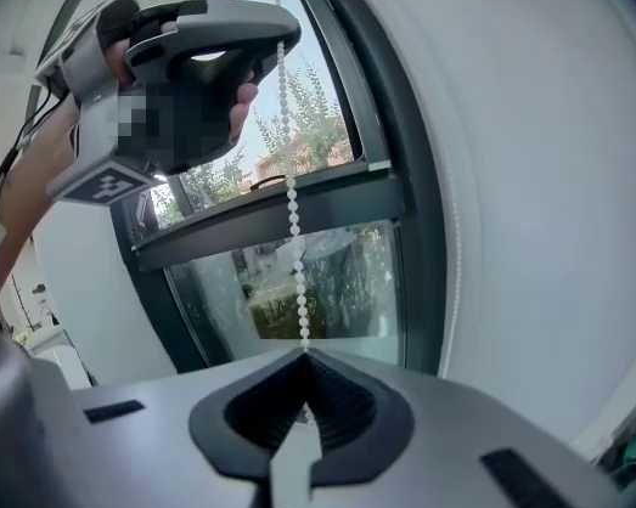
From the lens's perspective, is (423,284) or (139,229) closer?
(423,284)

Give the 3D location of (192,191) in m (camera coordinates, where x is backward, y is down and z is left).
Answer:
(-0.585, -0.239, 0.467)

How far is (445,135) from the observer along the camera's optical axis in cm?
15.8

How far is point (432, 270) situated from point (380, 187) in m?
0.14

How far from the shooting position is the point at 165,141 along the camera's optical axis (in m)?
0.09

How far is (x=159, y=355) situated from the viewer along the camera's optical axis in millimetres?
433

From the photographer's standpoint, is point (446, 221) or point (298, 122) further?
point (298, 122)

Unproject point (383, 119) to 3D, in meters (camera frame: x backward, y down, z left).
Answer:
(-0.232, -0.199, -0.099)

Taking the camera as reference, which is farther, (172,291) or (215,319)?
(215,319)

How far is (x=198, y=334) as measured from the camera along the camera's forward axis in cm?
60.8

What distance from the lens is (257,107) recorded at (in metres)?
0.44

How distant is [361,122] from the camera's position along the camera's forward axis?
235mm

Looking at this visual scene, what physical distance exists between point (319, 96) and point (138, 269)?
730 mm

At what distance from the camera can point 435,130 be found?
17.2cm

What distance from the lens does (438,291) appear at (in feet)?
0.77

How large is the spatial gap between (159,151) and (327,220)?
242mm

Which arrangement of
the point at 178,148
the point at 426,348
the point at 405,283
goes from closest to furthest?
1. the point at 178,148
2. the point at 426,348
3. the point at 405,283

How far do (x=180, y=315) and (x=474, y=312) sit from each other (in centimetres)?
79.4

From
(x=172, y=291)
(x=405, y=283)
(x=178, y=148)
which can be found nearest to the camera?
(x=178, y=148)

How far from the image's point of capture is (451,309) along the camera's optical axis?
0.729 ft

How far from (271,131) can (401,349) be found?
27.84 inches

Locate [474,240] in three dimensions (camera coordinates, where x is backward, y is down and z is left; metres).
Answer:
(-0.155, -0.014, -0.158)

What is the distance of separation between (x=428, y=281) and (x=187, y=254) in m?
0.49
